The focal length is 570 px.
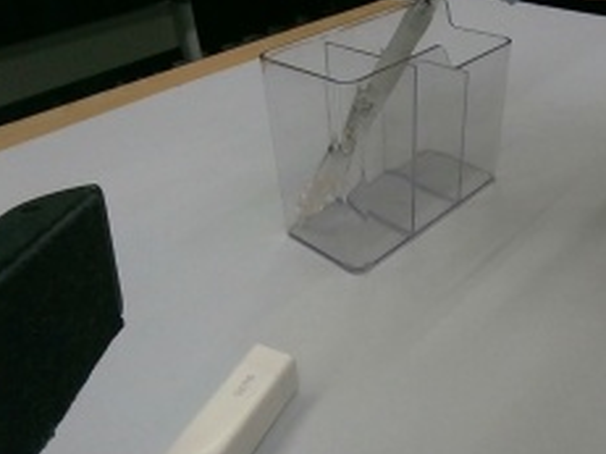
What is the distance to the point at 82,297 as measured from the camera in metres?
0.078

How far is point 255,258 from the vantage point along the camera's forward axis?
0.309 meters

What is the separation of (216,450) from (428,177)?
17.1 cm

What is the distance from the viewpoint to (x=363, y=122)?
241 millimetres

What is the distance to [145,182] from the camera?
1.276 feet

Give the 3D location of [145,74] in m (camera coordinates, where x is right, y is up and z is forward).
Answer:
(-0.495, 0.485, 1.856)

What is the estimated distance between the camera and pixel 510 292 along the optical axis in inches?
10.46

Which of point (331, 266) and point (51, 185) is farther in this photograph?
point (51, 185)

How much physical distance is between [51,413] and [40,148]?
0.415m

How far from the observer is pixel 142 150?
1.402ft

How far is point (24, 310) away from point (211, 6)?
80.06 inches

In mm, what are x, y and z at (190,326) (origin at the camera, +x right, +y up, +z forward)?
(-52, -47, 272)

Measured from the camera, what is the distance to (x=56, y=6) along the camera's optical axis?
5.538ft

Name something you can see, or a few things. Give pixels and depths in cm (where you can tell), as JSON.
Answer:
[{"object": "translucent pen-like stick", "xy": [371, 108], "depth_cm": 24.0}, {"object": "clear box", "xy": [455, 114]}]

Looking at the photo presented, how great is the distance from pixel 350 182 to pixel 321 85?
45 mm

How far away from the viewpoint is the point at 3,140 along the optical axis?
502 mm

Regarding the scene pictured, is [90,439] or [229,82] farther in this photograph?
[229,82]

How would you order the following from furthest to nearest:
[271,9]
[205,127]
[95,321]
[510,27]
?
[271,9] → [510,27] → [205,127] → [95,321]
